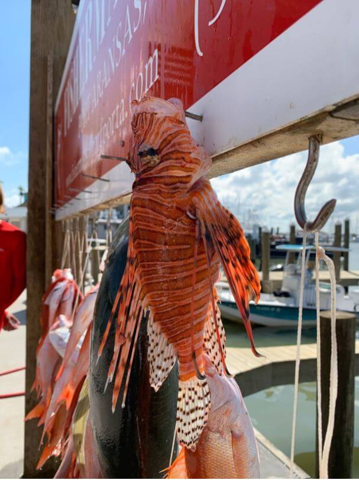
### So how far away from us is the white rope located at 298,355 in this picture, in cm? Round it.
51cm

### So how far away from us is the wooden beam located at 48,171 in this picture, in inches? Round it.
64in

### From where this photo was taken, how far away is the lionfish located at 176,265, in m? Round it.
0.57m

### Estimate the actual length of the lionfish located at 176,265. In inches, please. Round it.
15in

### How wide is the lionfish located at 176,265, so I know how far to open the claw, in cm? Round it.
14cm

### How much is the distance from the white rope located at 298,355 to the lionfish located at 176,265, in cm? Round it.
16cm

